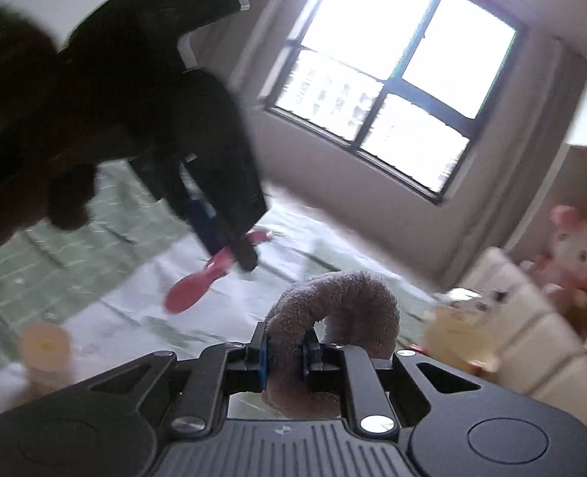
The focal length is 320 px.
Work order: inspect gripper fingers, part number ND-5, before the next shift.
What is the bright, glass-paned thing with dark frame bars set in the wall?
A window
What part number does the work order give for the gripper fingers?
ND-5
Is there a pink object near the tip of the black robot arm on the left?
Yes, there is a pink object near the tip of that arm.
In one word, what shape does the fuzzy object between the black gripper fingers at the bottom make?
Arch
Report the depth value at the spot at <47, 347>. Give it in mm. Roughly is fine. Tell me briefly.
267 mm or so.
